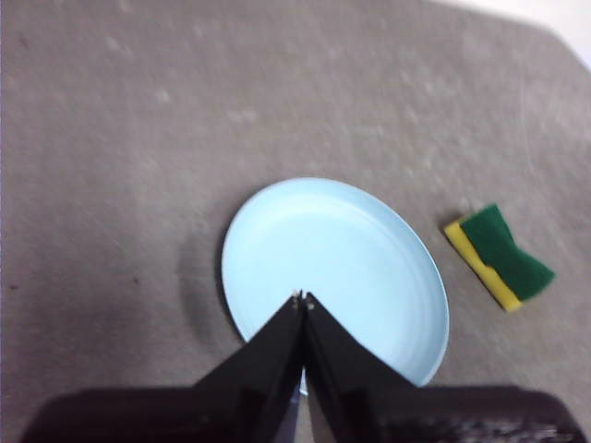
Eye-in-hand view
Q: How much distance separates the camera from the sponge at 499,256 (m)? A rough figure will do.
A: 0.44
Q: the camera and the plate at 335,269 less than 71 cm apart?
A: Yes
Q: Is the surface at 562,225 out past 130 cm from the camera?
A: No
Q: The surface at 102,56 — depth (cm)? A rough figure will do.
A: 42
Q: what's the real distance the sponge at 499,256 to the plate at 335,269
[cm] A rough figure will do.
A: 18
